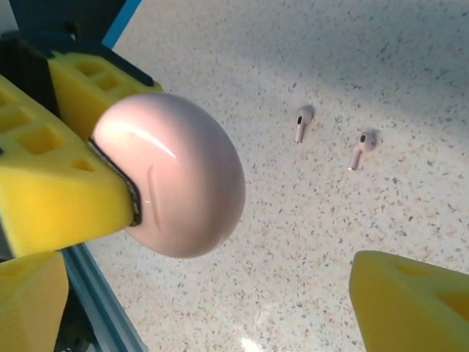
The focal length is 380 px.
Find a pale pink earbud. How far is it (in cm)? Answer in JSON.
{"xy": [366, 144], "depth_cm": 29.6}
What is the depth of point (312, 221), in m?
0.31
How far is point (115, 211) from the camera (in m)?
0.10
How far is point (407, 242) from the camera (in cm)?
26.3
